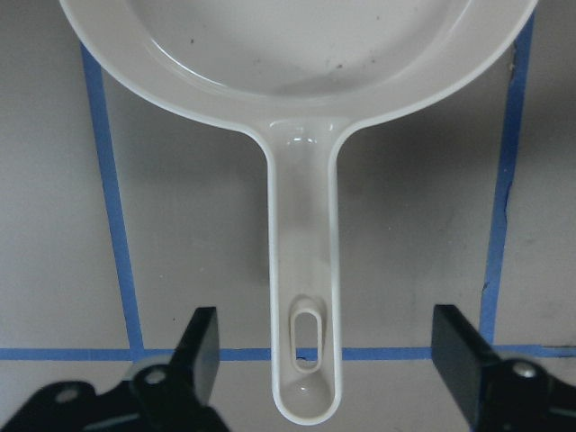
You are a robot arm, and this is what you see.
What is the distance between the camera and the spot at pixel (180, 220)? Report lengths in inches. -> 10.3
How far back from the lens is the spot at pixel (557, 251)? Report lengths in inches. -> 10.3
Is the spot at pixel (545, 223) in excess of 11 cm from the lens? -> yes
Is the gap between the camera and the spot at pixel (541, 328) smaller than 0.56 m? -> yes
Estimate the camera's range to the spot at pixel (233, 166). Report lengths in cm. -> 25.2
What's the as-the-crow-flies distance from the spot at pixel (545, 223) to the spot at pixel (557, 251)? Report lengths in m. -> 0.021
